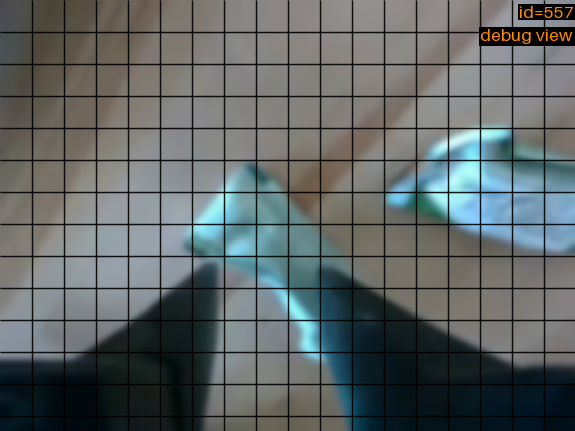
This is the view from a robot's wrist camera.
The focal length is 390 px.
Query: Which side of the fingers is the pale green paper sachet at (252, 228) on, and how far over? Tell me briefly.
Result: Looks like 0.6 centimetres to the left.
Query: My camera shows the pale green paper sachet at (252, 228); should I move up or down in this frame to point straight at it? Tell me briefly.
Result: Nudge it up.
